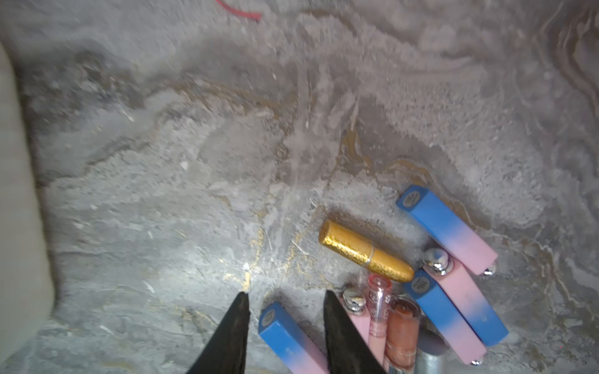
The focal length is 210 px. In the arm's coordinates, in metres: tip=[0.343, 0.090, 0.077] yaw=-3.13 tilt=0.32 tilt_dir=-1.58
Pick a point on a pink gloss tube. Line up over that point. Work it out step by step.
Pink gloss tube: at (379, 285)
Spot straight below the gripper: (288, 241)
Offset right in the picture ≈ 0.068 m
Offset up in the picture ≈ -0.027 m
Picture right, in the arm's axes = (cos(yaw), sin(yaw)) = (cos(-3.13), sin(-3.13)) = (-1.000, -0.012)
Picture up, in the arm's axes = (-sin(yaw), cos(yaw)) = (0.012, -1.000)
Move = offset right × picture right + offset up × picture up = 0.068 × (-1.000, -0.012) + (-0.027) × (0.012, -1.000) = (-0.068, 0.026) m
Target = tip + move = (0.343, 0.090) + (-0.068, 0.026) = (0.275, 0.116) m
Length of the move = √((-0.068)² + 0.026²) = 0.073 m
Lined up to begin with (within 0.02 m)? 0.073 ≥ 0.02, so no
